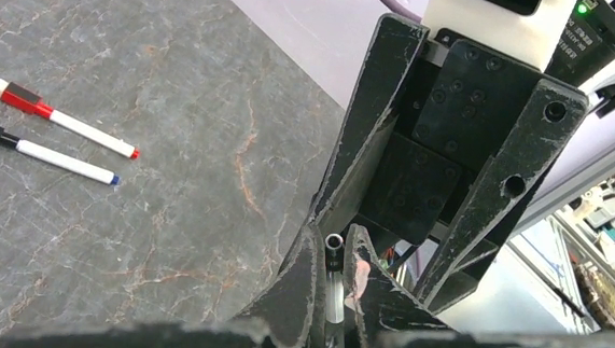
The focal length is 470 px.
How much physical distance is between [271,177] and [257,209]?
2.29 inches

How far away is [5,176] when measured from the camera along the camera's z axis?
0.338 m

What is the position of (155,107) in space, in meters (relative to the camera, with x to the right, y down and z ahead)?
(-0.151, -0.067, 0.478)

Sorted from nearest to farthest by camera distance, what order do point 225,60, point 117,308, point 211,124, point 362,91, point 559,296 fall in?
point 362,91 < point 117,308 < point 211,124 < point 225,60 < point 559,296

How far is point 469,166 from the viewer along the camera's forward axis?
0.204 meters

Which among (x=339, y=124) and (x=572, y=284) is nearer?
(x=339, y=124)

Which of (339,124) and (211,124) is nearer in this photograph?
(211,124)

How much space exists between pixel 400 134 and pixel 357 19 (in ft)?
1.817

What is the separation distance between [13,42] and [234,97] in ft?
0.758

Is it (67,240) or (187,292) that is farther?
(187,292)

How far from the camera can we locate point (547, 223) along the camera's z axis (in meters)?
1.114

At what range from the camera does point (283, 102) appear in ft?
2.127

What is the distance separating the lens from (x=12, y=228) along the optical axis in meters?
0.318

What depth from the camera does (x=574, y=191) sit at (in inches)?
28.33

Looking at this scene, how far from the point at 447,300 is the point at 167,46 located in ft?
1.524

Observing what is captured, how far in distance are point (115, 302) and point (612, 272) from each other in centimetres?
132.2

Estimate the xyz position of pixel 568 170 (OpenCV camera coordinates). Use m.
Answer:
(0.422, -0.005, 0.721)

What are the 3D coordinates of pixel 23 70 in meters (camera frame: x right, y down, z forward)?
(-0.234, -0.085, 0.402)

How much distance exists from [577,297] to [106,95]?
3.183 feet

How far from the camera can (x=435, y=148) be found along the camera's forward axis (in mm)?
209

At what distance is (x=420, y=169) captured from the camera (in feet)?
0.705

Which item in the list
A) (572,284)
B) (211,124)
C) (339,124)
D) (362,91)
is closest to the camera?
(362,91)

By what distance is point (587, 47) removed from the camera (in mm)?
229
